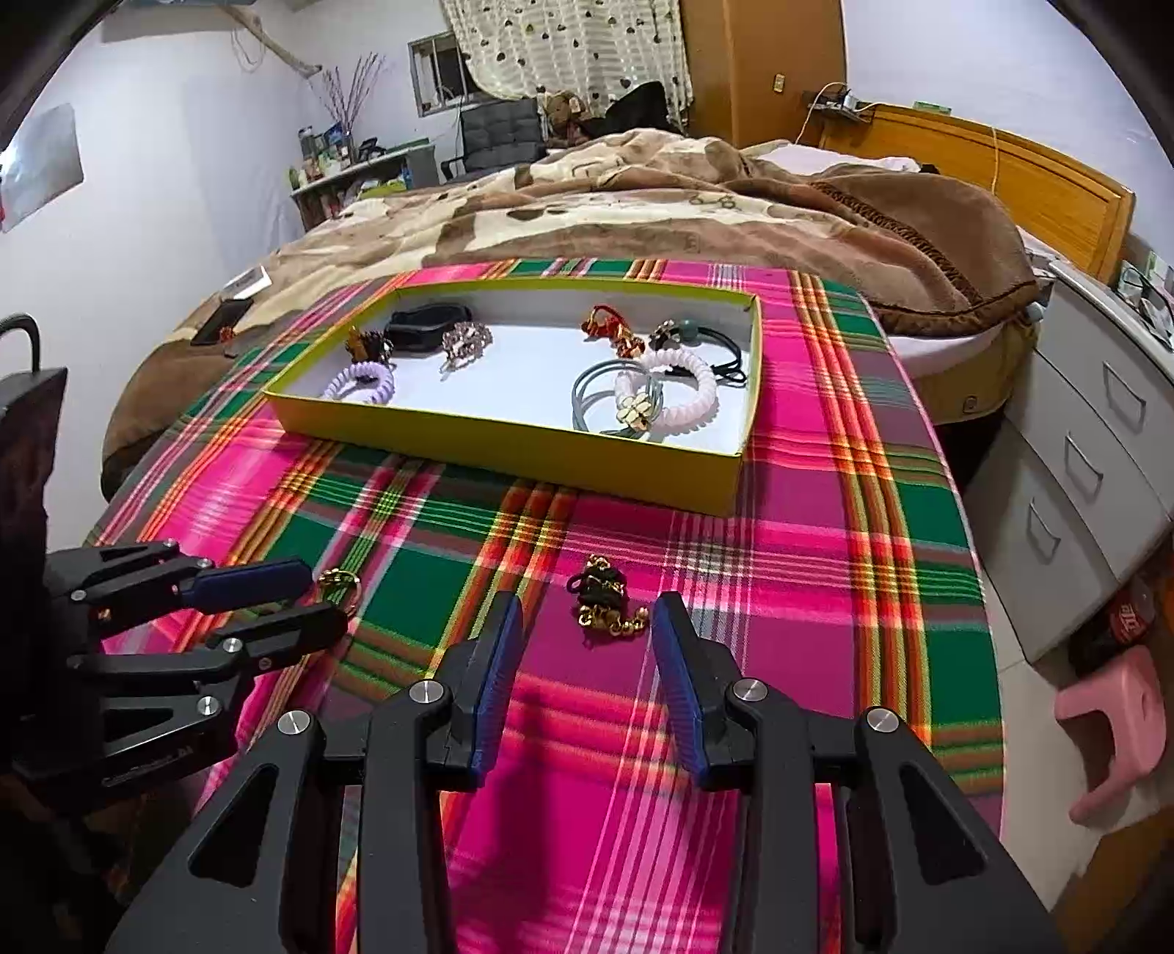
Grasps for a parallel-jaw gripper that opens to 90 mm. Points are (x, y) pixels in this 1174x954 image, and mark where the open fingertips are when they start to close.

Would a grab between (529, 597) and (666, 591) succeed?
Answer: Yes

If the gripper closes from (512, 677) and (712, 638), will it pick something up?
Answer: No

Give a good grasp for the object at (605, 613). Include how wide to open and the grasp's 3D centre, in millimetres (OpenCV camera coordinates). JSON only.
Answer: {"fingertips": [[537, 598], [657, 588]], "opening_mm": 42, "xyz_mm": [5, 35, 154]}

